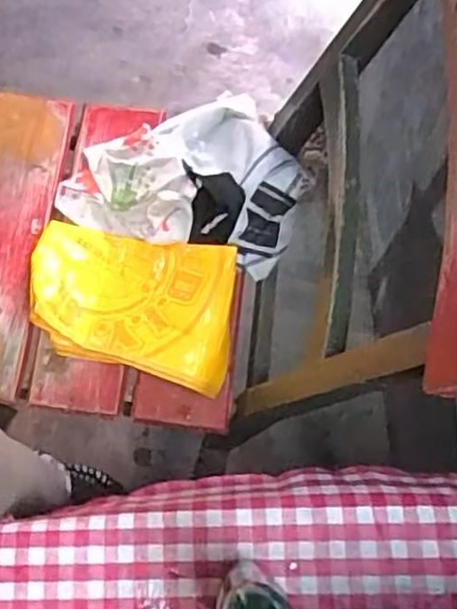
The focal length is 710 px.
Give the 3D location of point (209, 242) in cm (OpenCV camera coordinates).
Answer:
(-2.5, -7.7, 85.3)

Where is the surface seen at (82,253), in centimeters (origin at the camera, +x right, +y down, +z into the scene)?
(-18.2, -6.6, 86.3)

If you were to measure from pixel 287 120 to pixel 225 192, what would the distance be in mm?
121

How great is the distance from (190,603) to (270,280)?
0.424m

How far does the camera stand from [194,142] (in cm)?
88.7

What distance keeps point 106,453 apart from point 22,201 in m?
0.522

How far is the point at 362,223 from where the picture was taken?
126.6 cm

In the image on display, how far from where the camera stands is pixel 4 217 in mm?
877

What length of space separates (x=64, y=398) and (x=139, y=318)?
0.132 m

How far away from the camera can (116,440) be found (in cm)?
122.9

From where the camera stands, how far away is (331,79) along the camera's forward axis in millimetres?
751

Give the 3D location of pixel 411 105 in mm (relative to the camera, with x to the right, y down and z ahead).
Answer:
(261, -291, 1033)

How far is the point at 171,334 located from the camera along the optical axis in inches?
31.53

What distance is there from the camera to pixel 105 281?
85.3 cm

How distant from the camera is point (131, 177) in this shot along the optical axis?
0.878m

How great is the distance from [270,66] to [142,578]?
109.4 cm

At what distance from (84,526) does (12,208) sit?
1.545ft

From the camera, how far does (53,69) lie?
1400 mm
